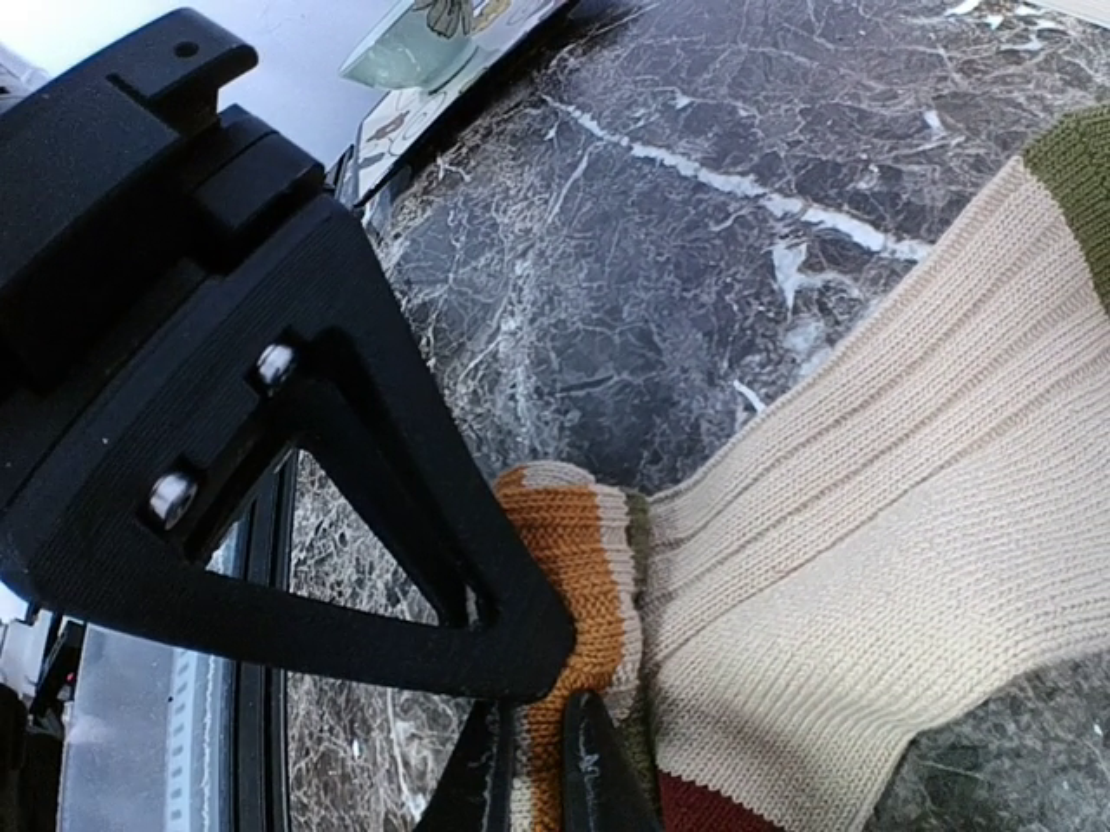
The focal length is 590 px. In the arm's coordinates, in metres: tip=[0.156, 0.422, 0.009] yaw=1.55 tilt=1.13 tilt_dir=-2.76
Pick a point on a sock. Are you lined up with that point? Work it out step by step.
Sock: pixel (892, 546)
Where the gripper would land if lowered vertically: (540, 718)
Gap right in the image ≈ 0.061 m
Gap up in the image ≈ 0.019 m
Image right, in the arm's axes = (cos(yaw), sin(yaw)) = (cos(1.55), sin(1.55)) = (0.021, 1.000)
Image up, in the arm's axes = (-sin(yaw), cos(yaw)) = (-1.000, 0.021)
Move = gap right * image right + gap up * image up = 0.061 * (0.021, 1.000) + 0.019 * (-1.000, 0.021) = (-0.018, 0.061) m
New position = tip + move = (0.156, 0.422) + (-0.018, 0.061) = (0.138, 0.483) m
Distance to move = sqrt((-0.018)^2 + 0.061^2) = 0.064 m
Lined up (within 0.02 m)? 0.064 >= 0.02, so no
